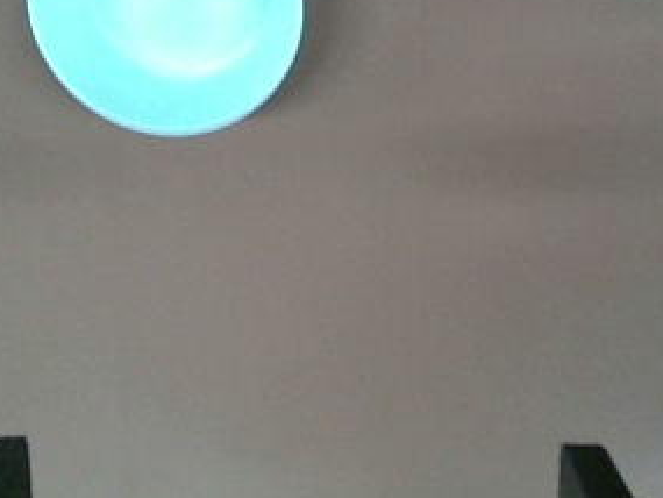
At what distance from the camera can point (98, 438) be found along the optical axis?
1.810ft

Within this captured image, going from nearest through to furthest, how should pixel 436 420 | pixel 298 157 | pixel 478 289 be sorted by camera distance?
pixel 298 157 < pixel 478 289 < pixel 436 420

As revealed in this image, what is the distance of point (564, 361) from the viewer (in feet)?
1.727

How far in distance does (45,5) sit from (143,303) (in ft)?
0.590

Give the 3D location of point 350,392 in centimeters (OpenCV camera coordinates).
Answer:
(1.1, 8.1, 53.6)

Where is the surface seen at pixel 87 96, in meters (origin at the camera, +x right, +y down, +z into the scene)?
(-0.111, -0.070, 0.407)

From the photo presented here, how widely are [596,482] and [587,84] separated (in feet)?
1.132

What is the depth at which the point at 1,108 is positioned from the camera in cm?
45.4

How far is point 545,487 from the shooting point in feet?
1.872

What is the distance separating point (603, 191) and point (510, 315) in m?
0.088

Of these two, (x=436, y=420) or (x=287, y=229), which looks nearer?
(x=287, y=229)

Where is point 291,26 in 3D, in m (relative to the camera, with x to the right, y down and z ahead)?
(-0.018, -0.099, 0.393)

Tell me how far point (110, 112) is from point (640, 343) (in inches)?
12.64

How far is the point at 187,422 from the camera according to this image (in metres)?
0.546

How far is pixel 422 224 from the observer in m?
0.485

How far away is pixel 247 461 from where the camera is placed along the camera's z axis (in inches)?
22.04

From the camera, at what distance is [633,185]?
0.474 meters

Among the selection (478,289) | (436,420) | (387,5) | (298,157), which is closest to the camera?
(387,5)

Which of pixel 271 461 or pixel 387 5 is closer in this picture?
pixel 387 5

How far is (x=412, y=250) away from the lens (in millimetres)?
492

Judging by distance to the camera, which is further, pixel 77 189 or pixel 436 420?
pixel 436 420

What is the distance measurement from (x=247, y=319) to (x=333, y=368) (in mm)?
58

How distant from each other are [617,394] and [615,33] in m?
0.219
